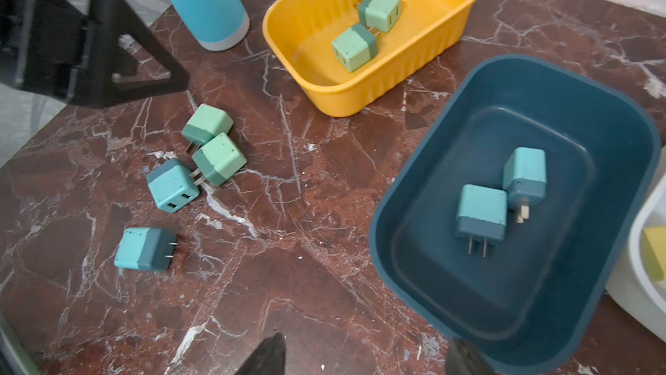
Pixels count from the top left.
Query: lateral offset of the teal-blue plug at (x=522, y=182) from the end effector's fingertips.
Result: It comes to 5.5 inches right.
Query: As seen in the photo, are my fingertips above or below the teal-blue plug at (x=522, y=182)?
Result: The fingertips appear below the teal-blue plug at (x=522, y=182) in the photo.
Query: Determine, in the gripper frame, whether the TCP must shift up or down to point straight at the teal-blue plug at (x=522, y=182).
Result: You'd move down.
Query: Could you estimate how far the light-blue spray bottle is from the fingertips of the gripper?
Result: Something like 17.1 inches.
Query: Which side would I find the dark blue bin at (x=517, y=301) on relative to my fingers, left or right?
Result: Easy: right.
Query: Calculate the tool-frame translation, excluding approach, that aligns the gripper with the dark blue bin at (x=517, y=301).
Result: Move the gripper 5.4 inches right and 4.4 inches down.
